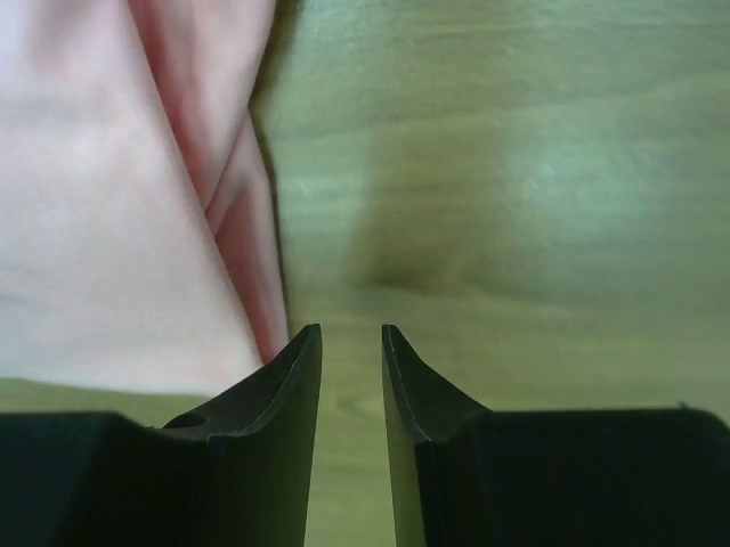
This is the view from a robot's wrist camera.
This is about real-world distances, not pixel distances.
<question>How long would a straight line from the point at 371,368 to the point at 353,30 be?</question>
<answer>12.6 centimeters.</answer>
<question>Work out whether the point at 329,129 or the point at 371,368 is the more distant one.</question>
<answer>The point at 371,368.</answer>
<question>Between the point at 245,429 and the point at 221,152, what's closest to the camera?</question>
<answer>The point at 245,429.</answer>
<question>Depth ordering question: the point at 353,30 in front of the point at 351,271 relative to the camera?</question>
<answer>Yes.</answer>
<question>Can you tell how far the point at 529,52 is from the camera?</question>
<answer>12.0 centimeters.</answer>
